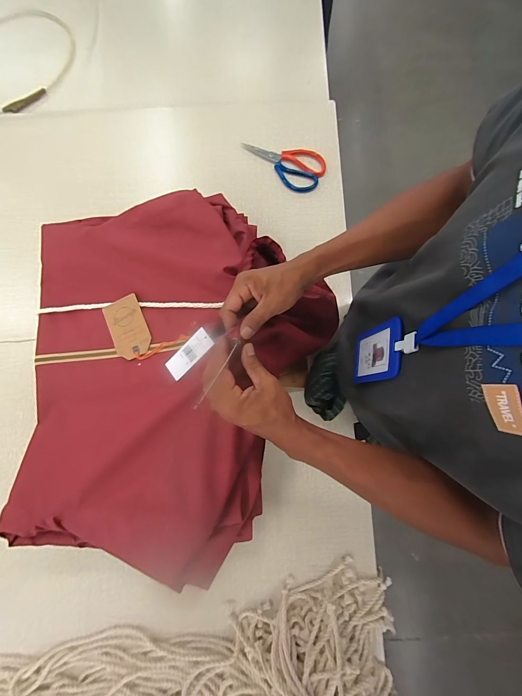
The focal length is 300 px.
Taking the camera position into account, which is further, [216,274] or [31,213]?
[31,213]

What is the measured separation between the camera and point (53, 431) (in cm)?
44.1

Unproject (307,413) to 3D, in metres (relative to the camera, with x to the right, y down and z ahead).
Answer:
(0.089, 0.126, 0.571)

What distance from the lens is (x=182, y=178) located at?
2.258ft

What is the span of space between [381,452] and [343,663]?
360 millimetres

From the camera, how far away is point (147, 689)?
46.9 centimetres

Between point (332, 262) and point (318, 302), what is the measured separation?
12.7cm

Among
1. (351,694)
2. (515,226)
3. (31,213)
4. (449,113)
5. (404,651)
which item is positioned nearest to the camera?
(515,226)

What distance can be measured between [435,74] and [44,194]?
2178 millimetres

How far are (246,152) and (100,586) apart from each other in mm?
922

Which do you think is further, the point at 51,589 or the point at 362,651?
the point at 51,589

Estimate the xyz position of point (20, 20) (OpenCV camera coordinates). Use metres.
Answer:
(-0.608, -0.828, 0.755)

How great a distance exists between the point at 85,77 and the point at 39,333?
708 mm

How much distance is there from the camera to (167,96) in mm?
700

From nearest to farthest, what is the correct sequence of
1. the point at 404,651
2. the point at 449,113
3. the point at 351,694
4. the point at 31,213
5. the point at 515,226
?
the point at 515,226 → the point at 351,694 → the point at 31,213 → the point at 404,651 → the point at 449,113

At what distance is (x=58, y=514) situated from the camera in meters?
0.39

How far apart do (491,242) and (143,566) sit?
0.50m

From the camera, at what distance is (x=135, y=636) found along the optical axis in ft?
1.65

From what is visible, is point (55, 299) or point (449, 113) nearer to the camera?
point (55, 299)

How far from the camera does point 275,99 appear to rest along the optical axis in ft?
2.43

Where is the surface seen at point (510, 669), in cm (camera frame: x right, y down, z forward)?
(97.3, 125.3, 116.2)

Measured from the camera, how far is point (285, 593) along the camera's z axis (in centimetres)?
50.0

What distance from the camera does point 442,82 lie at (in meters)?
1.71
